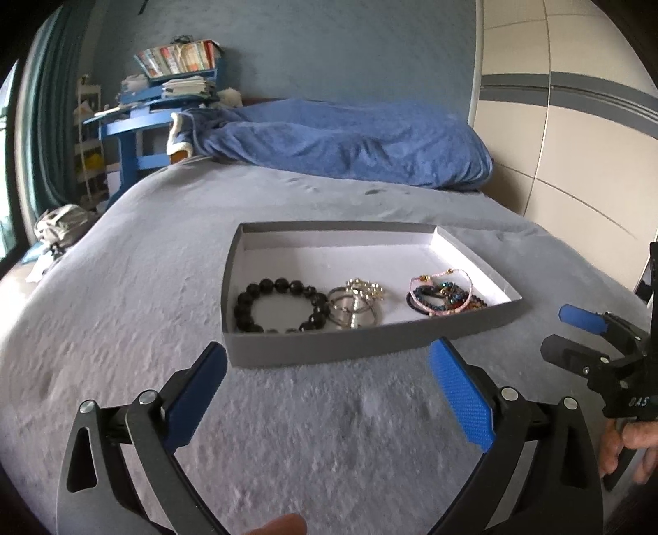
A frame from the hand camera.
[request] Distance of the point at (468, 281) from the lens?
[reply] 0.301 m
[request] I need to know: is the point at (177, 308) nearer the camera than the point at (442, 160) is? (Y/N)
[reply] Y
[request] Could you check which is nearer to the camera, the point at (307, 152) or the point at (142, 299)?
[reply] The point at (142, 299)
[request] Less than 0.8 m between the lens and the point at (270, 246)? (Y/N)
[reply] Y
[request] Give the depth of the point at (301, 64) relative to the camera.
[reply] 1.281 m
[request] Judging from the image, how far is the point at (301, 64) from the point at (468, 281)?
[reply] 1.754 m
